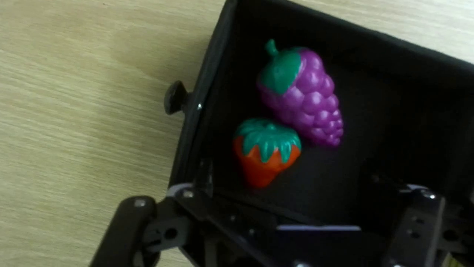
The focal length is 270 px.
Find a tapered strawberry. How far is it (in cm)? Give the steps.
Position in the image: (263, 156)
Endpoints: (241, 164), (286, 127)
Size in the image = sqrt((286 - 241)^2 + (164 - 127)^2) = 58 px
Actual size ≈ 3.9 cm
Distance from the camera = focal length * actual size / size in the image = 270 * 3.9 / 58 = 18.2 cm
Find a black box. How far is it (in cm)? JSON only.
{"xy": [370, 114], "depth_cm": 21.2}
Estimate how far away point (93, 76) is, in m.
0.214
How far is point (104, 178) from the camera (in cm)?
22.3
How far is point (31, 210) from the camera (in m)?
0.226
